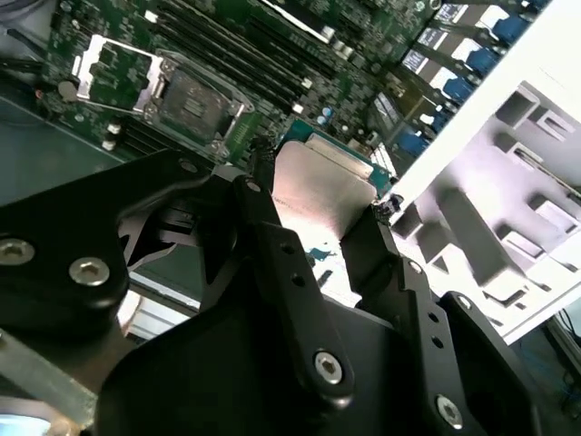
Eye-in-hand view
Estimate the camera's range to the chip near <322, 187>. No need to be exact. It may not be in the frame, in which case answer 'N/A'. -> 148 mm
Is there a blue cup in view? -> no
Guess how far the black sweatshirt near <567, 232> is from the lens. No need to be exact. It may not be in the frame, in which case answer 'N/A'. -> N/A
